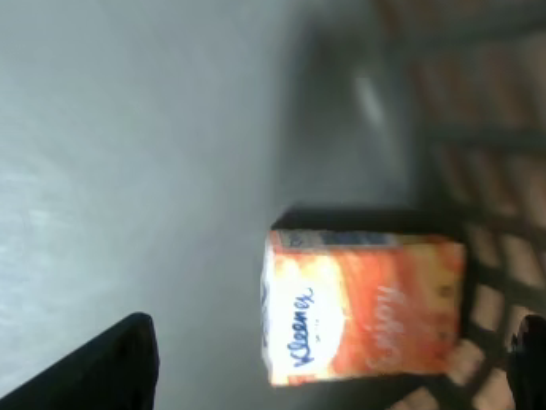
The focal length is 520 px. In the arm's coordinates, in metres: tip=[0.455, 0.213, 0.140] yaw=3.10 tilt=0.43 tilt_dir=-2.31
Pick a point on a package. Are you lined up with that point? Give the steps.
Package: at (361, 286)
Where the gripper would land: (247, 209)
Offset right in the picture ~ 0.038 m
Offset up in the picture ~ -0.025 m
Picture right, in the arm's axes = (cos(yaw), sin(yaw)) = (cos(3.10), sin(3.10)) = (-0.999, 0.042)
Picture up, in the arm's axes = (-sin(yaw), cos(yaw)) = (-0.042, -0.999)
Move = offset right * picture right + offset up * picture up = 0.038 * (-0.999, 0.042) + (-0.025) * (-0.042, -0.999) = (-0.037, 0.027) m
New position = tip + move = (0.455, 0.213) + (-0.037, 0.027) = (0.418, 0.240) m
Length of the move = sqrt((-0.037)**2 + 0.027**2) = 0.046 m
Lined up (within 0.02 m)? 0.046 >= 0.02, so no
